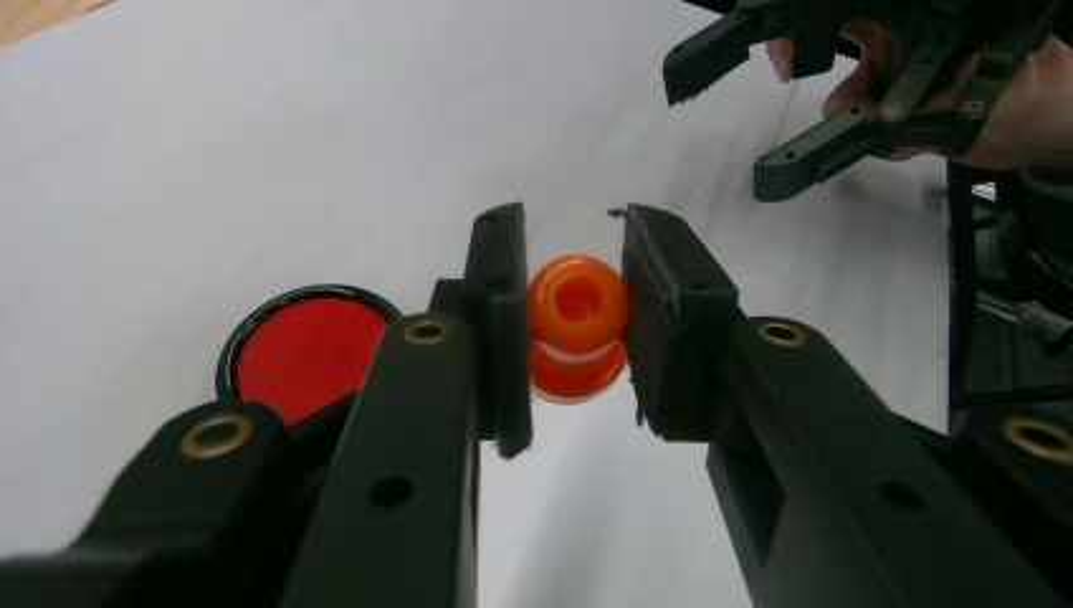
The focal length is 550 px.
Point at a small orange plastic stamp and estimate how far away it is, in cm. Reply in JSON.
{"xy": [578, 297], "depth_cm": 10.6}
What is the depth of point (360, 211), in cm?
25.7
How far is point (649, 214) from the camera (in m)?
0.11
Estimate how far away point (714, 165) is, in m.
0.32
